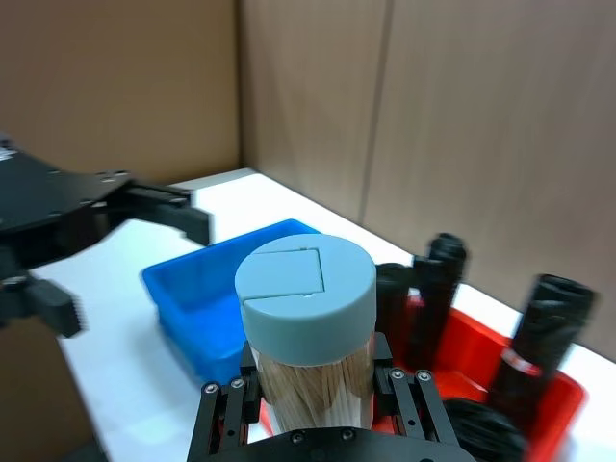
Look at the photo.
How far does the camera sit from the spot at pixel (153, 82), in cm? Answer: 73.7 cm
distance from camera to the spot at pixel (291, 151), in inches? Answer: 31.7 in
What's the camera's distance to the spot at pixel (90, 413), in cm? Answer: 36.3 cm
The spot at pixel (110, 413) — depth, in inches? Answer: 14.2 in
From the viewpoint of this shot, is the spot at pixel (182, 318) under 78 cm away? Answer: yes
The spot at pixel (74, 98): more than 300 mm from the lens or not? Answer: yes
